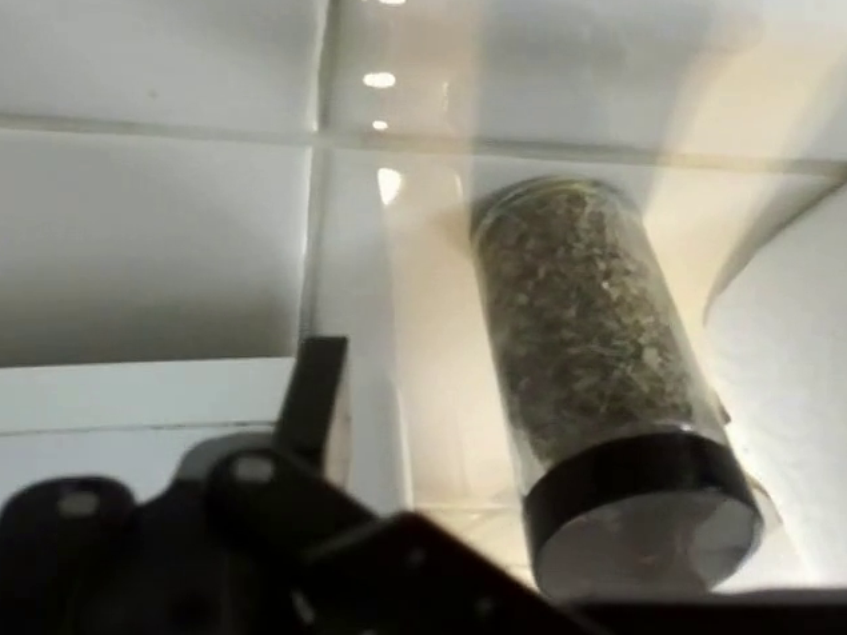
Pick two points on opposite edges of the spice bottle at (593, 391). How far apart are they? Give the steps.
Actual size ≈ 4.1 cm
Edge pixels: (504, 409), (696, 372)
Apparent size = √((696 - 504)² + (409 - 372)²) = 196 px
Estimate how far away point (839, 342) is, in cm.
23.3
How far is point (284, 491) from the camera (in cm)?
11.2
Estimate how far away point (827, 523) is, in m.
0.237
